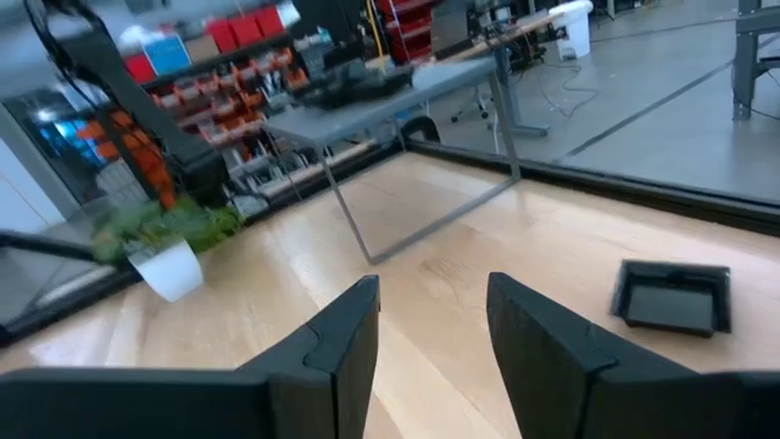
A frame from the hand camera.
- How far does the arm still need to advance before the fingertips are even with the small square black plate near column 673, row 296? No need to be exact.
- about 13 centimeters
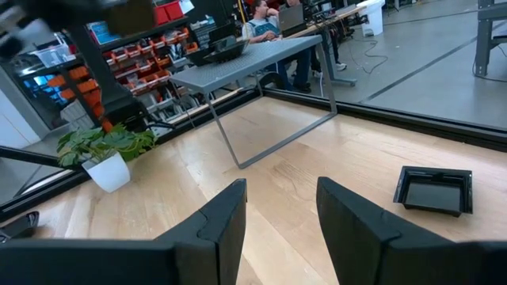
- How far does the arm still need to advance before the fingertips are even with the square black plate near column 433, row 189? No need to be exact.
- about 14 centimeters
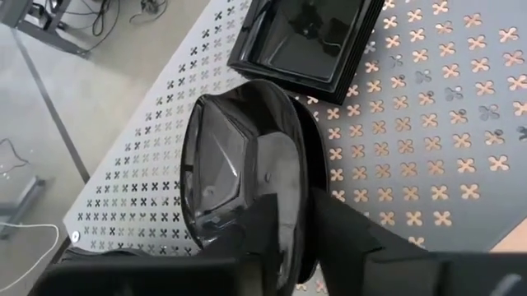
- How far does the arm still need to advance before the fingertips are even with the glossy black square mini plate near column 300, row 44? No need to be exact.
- about 5 centimeters
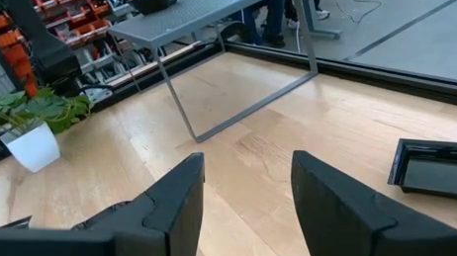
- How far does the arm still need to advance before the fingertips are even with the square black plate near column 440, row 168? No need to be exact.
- about 14 centimeters
